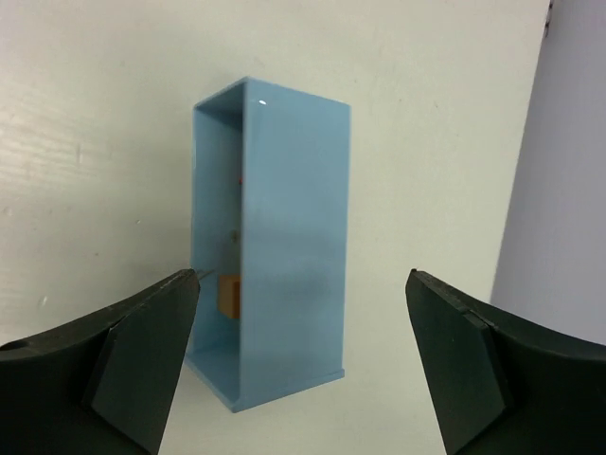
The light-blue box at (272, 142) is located 6.9 cm from the end effector's fingertips.
